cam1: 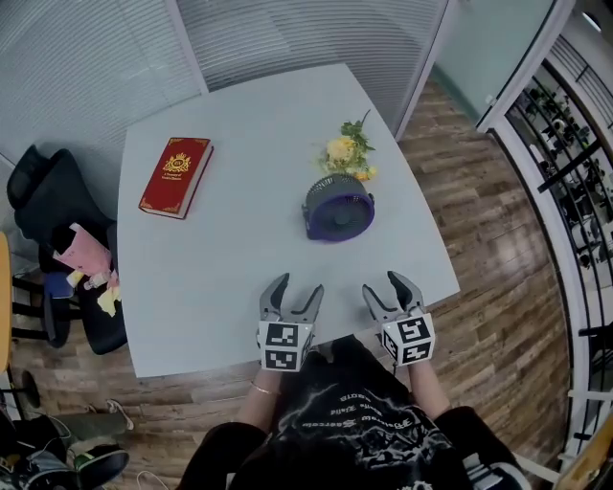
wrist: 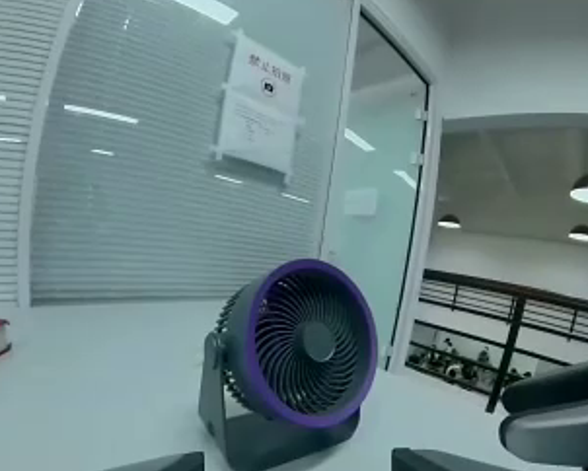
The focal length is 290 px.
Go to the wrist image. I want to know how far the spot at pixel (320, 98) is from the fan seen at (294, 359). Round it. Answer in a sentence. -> I'd say 136 cm.
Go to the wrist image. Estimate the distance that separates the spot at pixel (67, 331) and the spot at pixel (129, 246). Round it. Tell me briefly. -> Estimated: 38 cm.
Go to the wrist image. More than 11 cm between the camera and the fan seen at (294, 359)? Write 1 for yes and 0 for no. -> 1
